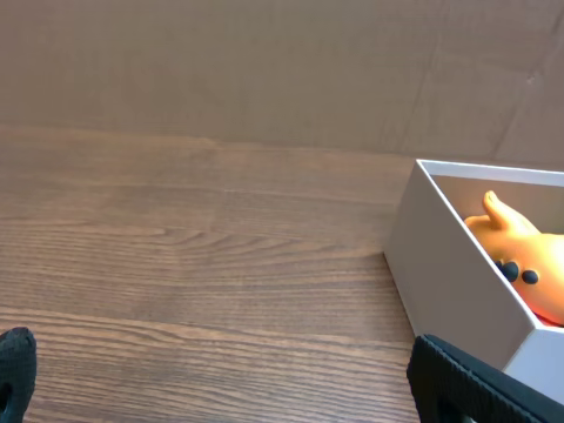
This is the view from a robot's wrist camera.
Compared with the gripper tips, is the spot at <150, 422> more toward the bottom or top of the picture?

Bottom.

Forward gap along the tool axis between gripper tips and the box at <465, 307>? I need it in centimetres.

11.3

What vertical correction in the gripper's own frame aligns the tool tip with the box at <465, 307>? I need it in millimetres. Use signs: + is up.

-82

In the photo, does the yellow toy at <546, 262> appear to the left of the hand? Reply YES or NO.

NO.

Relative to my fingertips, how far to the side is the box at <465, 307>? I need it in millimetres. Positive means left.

-148

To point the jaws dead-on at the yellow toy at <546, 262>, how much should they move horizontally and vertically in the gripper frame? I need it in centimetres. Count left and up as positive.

[-19.8, -5.8]

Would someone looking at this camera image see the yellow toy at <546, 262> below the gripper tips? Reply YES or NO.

NO.

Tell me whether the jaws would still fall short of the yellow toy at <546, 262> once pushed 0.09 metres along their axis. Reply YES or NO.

YES.

